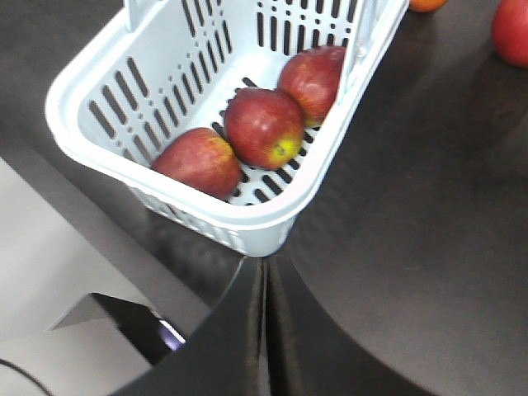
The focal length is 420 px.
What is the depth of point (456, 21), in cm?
48.9
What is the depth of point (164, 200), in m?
0.26
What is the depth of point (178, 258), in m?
0.36
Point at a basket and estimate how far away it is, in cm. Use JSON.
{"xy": [83, 124], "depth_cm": 29.1}
